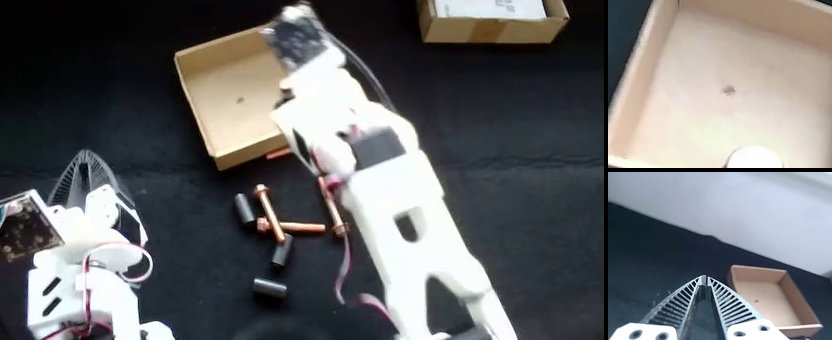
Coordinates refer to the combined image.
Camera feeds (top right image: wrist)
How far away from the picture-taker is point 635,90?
10.33 inches

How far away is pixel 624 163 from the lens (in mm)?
226

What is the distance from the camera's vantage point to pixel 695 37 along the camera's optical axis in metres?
0.316

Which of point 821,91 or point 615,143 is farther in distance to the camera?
point 821,91

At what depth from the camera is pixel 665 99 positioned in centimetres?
29.0

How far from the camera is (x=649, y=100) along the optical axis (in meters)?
0.288

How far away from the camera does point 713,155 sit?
274mm

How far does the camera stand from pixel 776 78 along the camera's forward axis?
0.307 m

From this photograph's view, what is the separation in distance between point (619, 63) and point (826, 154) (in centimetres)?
16.6

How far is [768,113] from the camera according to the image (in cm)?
29.2

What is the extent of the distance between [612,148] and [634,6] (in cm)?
13.0

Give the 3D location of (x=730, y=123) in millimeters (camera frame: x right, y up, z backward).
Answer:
(7, -29, -286)

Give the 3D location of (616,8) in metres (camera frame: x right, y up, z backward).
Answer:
(-0.078, 0.057, -0.322)

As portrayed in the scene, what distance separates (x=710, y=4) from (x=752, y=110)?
92 mm

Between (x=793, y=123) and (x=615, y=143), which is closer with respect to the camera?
(x=615, y=143)

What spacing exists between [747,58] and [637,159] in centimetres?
11.3
